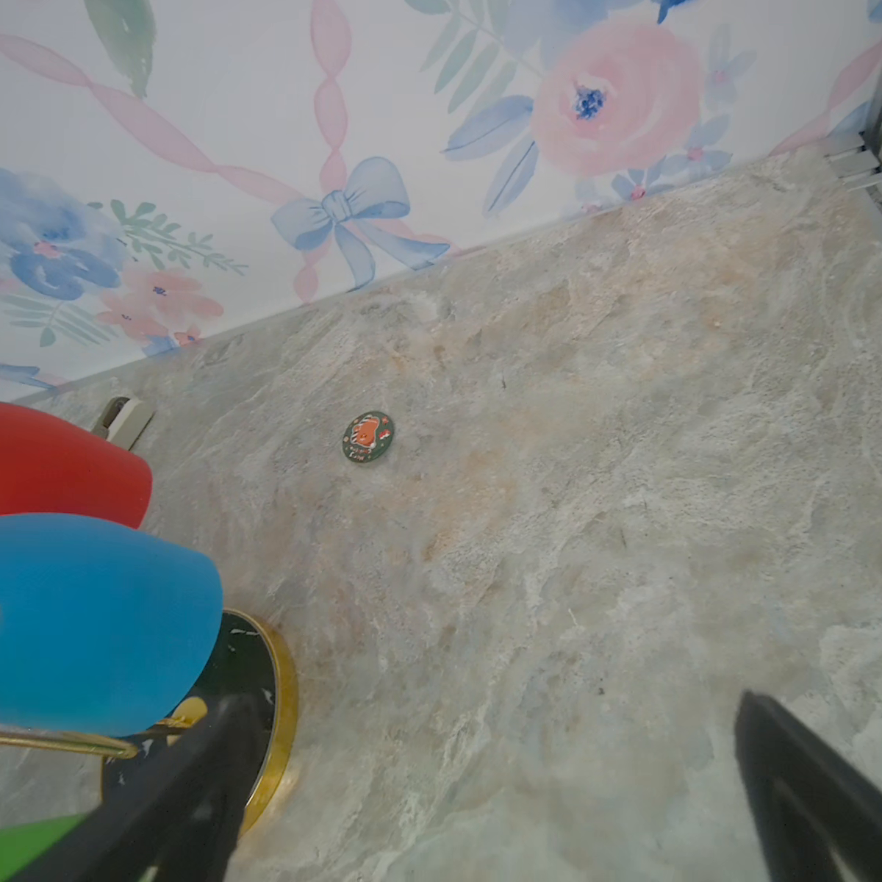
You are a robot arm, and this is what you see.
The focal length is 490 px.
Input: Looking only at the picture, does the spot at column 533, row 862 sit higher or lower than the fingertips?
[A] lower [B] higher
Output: A
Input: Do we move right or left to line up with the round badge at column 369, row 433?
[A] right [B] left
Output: B
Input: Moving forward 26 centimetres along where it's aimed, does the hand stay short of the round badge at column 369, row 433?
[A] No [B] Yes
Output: B
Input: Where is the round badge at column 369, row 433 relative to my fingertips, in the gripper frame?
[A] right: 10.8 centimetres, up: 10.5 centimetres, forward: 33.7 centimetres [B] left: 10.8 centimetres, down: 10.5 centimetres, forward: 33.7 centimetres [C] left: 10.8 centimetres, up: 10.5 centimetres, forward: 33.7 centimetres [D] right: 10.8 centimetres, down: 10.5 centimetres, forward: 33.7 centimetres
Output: B
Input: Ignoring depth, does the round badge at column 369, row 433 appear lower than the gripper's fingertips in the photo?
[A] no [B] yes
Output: A
